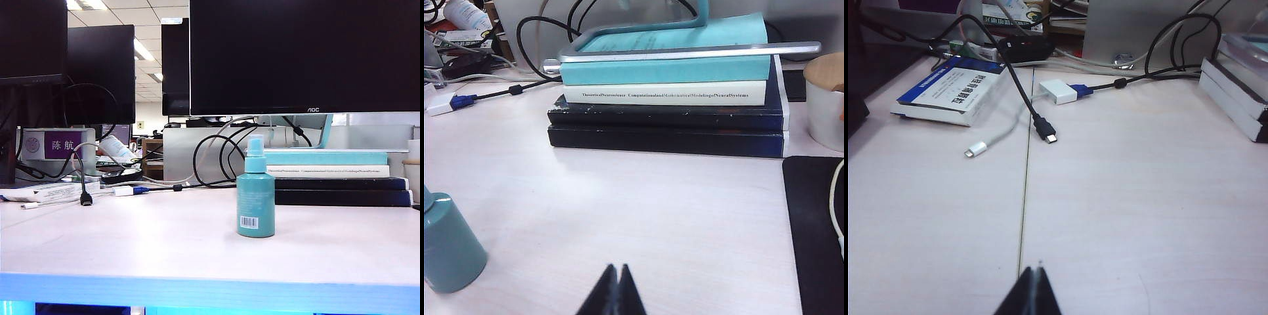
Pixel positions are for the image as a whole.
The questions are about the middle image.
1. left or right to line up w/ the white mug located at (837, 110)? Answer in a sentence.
To line up with the white mug located at (837, 110), the gripper must shift right.
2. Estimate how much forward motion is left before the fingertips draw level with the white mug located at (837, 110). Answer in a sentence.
Along the tool axis, the white mug located at (837, 110) sits beyond the tool tip by 23.0cm.
